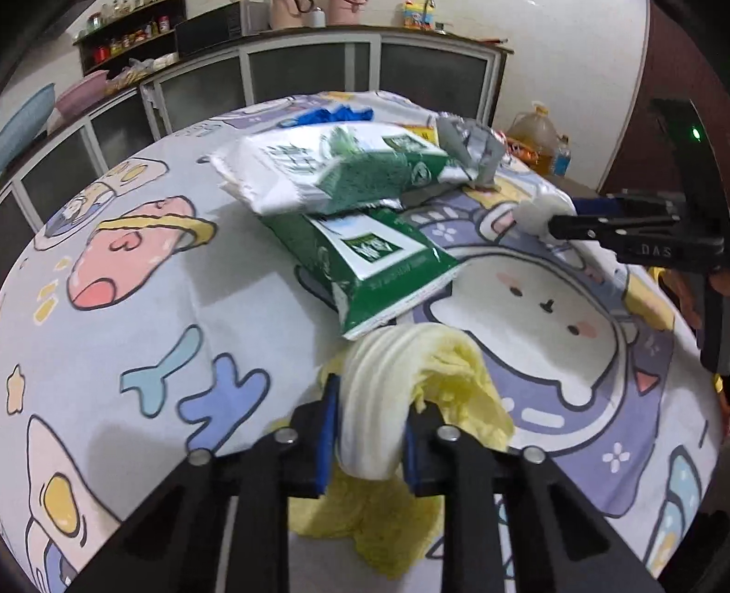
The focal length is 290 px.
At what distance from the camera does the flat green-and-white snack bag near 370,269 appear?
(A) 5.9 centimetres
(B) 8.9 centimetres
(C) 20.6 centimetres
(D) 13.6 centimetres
D
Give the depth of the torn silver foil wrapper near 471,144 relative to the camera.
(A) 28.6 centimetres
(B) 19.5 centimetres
B
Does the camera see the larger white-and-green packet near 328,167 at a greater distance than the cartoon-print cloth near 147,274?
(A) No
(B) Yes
A
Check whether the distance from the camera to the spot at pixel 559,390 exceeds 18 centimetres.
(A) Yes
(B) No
B
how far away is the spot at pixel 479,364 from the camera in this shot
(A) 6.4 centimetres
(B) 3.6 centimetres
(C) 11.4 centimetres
C
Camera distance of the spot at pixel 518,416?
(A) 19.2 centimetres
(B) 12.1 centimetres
B
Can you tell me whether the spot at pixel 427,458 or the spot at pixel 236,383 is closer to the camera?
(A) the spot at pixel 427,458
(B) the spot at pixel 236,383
A
